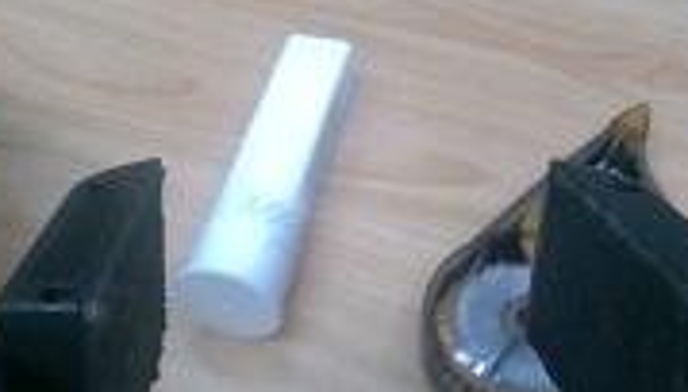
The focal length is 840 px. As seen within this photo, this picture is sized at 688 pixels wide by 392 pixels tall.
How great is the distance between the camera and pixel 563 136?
0.243 m

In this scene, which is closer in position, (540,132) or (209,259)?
(209,259)

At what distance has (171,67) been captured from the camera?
265mm

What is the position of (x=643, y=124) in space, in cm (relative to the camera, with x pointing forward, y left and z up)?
(22.9, -7.9, 1.9)

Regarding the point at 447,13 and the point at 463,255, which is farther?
the point at 447,13

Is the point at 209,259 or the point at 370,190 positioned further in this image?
the point at 370,190

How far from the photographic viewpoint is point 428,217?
226 millimetres

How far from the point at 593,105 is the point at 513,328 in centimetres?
9.1

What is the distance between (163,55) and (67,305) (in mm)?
209

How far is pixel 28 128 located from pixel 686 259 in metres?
0.213

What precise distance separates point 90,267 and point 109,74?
199 millimetres

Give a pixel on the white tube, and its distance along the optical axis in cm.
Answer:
[270,182], 20.3 cm

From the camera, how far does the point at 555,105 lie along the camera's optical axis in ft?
0.823

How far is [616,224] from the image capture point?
88 millimetres

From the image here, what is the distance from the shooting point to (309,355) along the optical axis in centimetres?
19.9

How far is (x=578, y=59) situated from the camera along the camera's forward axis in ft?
0.863

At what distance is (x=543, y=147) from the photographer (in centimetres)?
24.0

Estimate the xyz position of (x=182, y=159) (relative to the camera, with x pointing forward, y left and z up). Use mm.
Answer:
(240, 47, 11)
